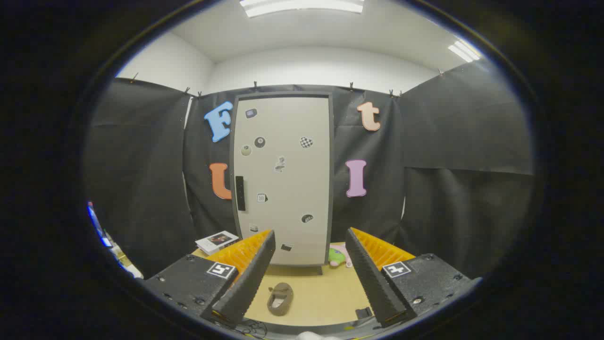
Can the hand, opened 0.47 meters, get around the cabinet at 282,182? yes
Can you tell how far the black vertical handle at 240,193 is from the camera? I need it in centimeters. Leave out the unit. 55.1
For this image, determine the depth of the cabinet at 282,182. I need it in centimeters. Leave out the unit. 56.1
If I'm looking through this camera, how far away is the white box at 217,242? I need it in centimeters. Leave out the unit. 72.3
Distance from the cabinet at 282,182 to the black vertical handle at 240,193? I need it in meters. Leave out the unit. 0.173
